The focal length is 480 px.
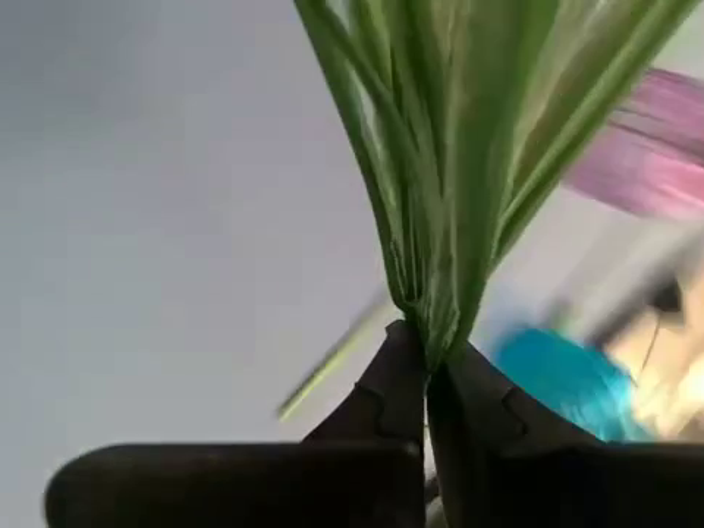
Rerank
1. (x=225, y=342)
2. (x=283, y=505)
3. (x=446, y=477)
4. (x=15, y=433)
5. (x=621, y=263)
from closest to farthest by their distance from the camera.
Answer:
1. (x=283, y=505)
2. (x=446, y=477)
3. (x=15, y=433)
4. (x=225, y=342)
5. (x=621, y=263)

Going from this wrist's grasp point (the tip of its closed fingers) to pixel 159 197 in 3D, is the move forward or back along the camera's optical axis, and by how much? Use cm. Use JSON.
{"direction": "forward", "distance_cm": 8.0}

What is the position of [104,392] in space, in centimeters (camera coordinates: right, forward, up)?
(-10.6, 21.1, -5.5)

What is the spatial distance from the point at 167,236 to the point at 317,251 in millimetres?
77

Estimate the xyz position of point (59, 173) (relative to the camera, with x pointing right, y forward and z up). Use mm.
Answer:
(-98, 165, 30)

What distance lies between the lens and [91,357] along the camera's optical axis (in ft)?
0.656

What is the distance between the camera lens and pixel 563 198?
0.390m

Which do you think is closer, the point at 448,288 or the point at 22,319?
the point at 448,288

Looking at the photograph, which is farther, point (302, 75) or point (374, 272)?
point (374, 272)

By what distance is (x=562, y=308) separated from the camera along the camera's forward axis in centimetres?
48.8

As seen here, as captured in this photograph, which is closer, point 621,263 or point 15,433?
point 15,433

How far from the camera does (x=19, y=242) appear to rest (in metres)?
0.167

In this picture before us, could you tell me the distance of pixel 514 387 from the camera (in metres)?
0.073

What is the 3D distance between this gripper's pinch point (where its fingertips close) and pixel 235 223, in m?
0.130

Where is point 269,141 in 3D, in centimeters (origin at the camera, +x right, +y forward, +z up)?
(-3.5, 20.6, 5.2)

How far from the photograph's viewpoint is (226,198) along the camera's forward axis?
0.206m

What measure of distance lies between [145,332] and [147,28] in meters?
0.120

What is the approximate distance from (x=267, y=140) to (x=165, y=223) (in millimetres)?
54

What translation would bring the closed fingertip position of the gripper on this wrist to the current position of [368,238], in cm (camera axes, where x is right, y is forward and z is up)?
(-0.7, 16.0, 3.3)

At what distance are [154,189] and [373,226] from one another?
0.119 meters

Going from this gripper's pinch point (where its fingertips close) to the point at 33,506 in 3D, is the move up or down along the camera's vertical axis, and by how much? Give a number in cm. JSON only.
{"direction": "down", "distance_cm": 8.7}

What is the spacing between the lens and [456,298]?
91 mm

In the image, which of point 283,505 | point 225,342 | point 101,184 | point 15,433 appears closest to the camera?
point 283,505

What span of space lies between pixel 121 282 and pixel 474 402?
6.58 inches

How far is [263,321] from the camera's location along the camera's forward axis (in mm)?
248

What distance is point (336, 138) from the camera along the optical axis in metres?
0.226

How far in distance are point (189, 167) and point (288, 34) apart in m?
0.066
